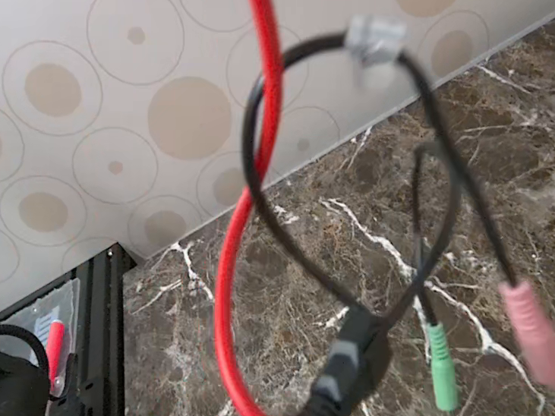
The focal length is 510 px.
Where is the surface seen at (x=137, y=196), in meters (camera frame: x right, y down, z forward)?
(-0.188, -0.011, 0.688)

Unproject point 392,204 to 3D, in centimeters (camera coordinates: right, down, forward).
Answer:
(11.9, -0.1, 53.2)

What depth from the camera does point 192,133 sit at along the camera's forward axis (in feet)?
2.164

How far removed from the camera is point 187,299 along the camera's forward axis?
57.4 centimetres

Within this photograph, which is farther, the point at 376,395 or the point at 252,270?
the point at 252,270

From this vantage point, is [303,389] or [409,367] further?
[303,389]

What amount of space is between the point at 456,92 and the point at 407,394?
0.356 meters

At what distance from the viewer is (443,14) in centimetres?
65.8

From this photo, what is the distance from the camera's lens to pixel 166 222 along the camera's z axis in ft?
2.360

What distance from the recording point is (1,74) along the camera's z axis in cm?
56.8

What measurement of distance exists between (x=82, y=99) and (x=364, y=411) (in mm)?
451

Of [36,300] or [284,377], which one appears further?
[36,300]

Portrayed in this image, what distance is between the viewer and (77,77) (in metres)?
0.589

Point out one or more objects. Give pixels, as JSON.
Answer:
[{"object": "red cable", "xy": [224, 309]}]

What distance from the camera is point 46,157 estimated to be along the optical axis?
62.9cm

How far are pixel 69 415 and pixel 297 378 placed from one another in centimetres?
24.6

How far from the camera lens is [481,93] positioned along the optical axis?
58.7 cm

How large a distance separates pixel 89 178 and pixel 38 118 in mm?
91
